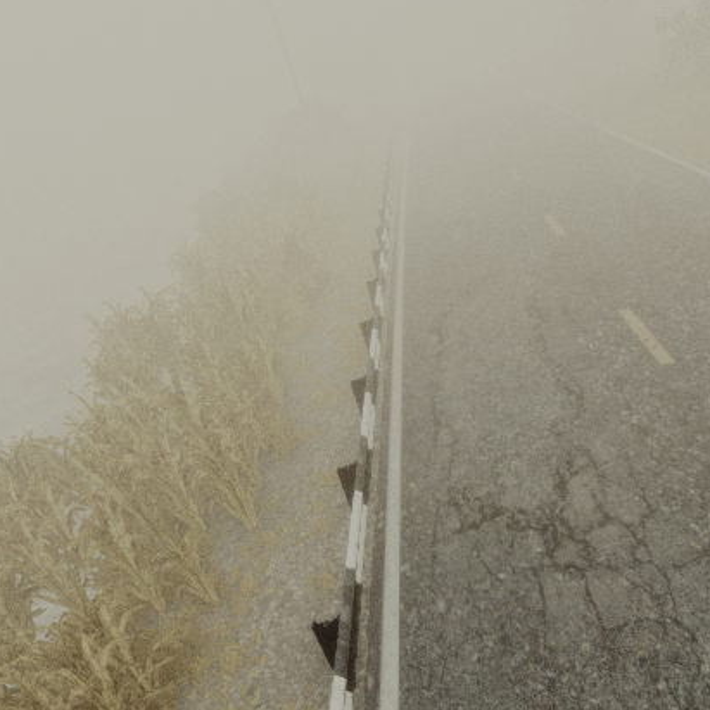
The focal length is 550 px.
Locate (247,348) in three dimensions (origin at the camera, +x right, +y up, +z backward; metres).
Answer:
(-1.81, 0.08, -9.17)

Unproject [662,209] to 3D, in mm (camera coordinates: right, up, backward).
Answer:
(6432, 2982, -12430)

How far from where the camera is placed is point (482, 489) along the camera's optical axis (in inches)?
250

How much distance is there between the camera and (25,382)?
1627cm

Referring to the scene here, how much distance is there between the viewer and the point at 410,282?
1308 cm

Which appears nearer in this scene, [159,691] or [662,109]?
[159,691]

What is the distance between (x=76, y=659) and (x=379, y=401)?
18.8 ft

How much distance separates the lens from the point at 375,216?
2023 centimetres

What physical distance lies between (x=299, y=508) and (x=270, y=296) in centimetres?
768

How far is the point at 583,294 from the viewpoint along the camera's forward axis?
32.4 ft

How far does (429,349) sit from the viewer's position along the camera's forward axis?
387 inches

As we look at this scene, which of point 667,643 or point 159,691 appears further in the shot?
point 159,691

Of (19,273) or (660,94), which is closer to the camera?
(660,94)

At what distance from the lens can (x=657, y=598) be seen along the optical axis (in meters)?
4.60

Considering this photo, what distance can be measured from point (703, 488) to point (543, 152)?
1704 cm

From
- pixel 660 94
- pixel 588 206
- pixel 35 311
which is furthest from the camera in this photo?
pixel 35 311

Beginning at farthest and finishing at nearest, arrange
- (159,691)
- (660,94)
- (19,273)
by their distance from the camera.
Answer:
(19,273)
(660,94)
(159,691)

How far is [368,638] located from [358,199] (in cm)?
1884

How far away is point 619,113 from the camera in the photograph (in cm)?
2266

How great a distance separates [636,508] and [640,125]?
63.1 feet

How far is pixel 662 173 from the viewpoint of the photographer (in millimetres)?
14717
